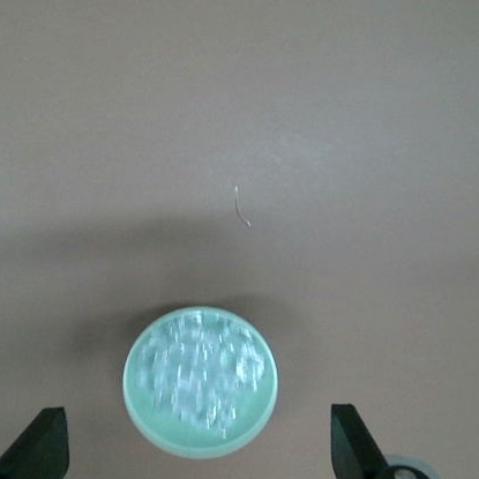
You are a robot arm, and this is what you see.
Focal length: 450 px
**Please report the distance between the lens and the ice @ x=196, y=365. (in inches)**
Approx. 15.7 in

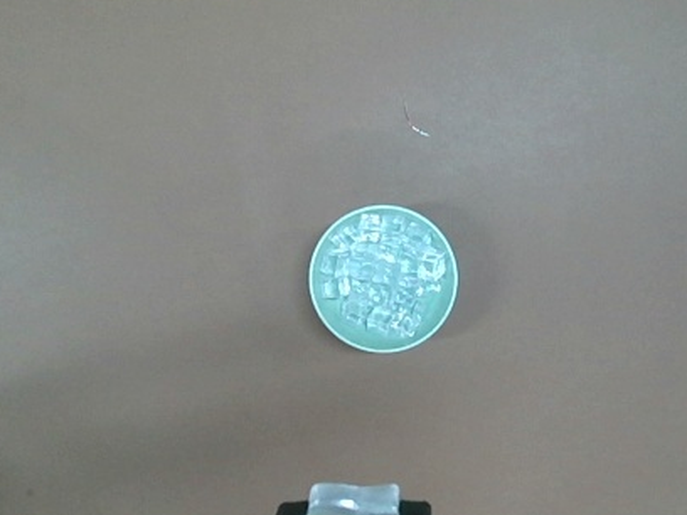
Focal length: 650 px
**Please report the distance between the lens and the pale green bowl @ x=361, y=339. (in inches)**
Approx. 23.7 in

